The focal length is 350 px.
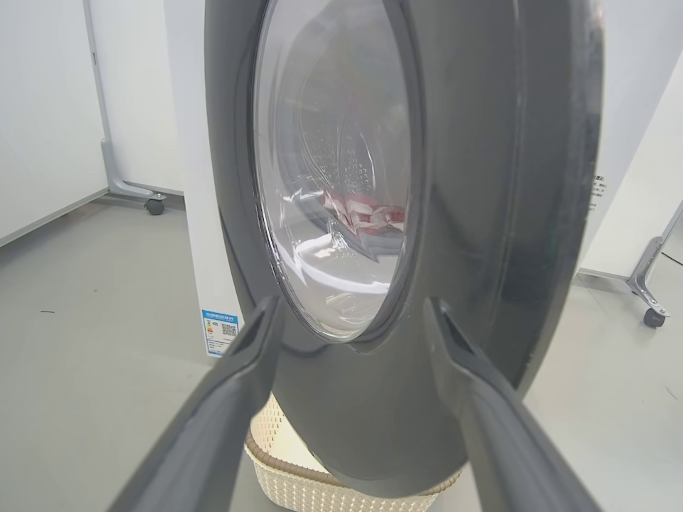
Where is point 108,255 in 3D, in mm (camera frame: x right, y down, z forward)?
(-667, 0, 1024)

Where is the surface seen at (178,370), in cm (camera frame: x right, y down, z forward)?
(-31.9, 22.6, 68.8)

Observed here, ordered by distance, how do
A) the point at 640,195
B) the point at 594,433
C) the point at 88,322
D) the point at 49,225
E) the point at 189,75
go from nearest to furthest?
the point at 189,75 → the point at 594,433 → the point at 88,322 → the point at 640,195 → the point at 49,225

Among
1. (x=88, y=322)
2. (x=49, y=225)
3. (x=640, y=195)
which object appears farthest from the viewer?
(x=49, y=225)

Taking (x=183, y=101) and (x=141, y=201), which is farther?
(x=141, y=201)

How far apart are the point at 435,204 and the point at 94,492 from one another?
626 millimetres

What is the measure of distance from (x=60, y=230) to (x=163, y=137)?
0.433 meters

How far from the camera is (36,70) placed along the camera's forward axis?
0.898 metres

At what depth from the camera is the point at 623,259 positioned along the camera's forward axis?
1081 mm

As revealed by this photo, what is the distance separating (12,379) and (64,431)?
0.179m

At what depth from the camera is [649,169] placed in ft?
3.076

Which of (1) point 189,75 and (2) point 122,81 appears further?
(2) point 122,81

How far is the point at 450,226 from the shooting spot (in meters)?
0.121

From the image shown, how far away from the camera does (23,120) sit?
2.935ft

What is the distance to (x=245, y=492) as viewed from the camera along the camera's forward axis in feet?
1.620

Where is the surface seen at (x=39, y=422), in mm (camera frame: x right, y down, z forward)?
(-491, 271, 556)

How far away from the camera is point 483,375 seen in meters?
0.074

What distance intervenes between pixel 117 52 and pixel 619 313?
5.704 ft

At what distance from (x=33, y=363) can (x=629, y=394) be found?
1.262 meters

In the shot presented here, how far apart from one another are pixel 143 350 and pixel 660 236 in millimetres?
1468

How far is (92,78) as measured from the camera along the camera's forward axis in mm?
1080

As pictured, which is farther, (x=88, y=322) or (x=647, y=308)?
(x=647, y=308)

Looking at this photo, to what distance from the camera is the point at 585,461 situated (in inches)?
22.82
